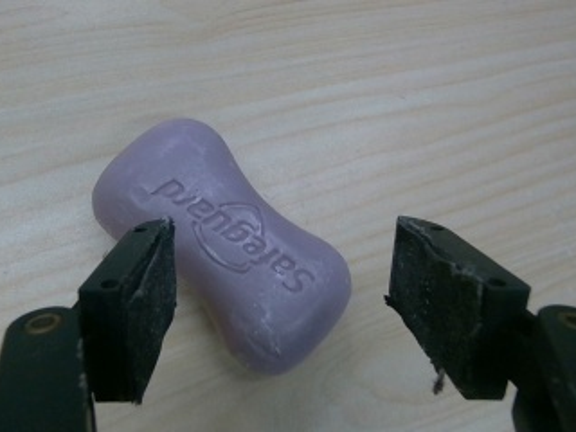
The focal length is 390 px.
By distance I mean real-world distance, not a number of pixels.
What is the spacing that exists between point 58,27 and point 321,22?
0.384 feet

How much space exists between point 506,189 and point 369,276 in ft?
0.282

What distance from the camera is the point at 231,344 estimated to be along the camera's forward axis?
125 mm

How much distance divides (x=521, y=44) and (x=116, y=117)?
0.214 metres

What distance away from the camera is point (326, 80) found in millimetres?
183

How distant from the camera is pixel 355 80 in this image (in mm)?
187

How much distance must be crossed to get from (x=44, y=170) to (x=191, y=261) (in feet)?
0.234

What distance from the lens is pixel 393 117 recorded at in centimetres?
18.9

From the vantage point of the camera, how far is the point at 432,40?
205 mm

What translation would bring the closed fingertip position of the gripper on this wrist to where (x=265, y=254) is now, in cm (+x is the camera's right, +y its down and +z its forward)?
(-0.7, 0.5, 1.0)

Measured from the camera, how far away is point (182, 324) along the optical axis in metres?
0.143

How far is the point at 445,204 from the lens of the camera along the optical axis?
186 mm

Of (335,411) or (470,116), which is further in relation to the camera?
(470,116)

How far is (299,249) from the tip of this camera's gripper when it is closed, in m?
0.015

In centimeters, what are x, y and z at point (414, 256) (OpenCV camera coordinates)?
(2.9, 0.9, 9.4)

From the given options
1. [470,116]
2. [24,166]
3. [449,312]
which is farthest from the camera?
[470,116]

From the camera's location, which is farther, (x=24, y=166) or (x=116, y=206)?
(x=24, y=166)

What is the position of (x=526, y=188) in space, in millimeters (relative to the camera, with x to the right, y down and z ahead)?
(116, -14, 201)

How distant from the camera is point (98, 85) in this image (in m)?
0.152

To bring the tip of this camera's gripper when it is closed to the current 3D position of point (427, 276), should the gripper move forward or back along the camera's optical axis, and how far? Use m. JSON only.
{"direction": "back", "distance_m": 0.025}

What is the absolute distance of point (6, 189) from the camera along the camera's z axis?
5.32 inches

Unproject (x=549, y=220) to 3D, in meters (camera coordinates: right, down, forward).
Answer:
(0.127, 0.002, 0.201)

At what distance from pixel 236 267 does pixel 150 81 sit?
9.1 cm

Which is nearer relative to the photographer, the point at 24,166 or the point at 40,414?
the point at 40,414

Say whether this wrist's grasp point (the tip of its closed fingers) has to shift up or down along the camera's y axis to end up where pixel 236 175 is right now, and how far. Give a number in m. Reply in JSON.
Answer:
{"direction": "up", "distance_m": 0.022}

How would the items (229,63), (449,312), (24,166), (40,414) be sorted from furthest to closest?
(229,63) → (24,166) → (449,312) → (40,414)

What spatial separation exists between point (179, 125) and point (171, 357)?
84 millimetres
